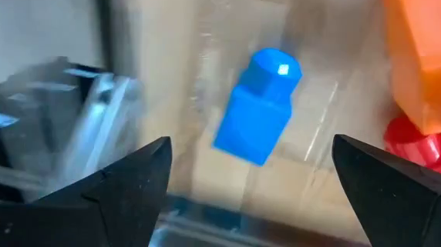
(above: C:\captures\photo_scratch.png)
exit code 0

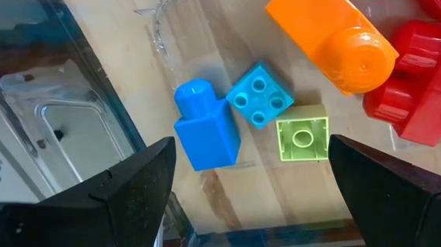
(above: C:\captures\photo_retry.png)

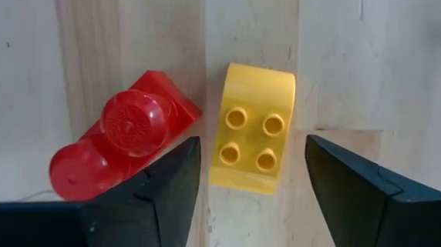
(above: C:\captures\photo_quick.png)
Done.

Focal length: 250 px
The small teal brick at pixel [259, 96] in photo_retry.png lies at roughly 16.0 cm from the camera.
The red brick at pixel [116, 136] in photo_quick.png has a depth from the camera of 9.6 cm.
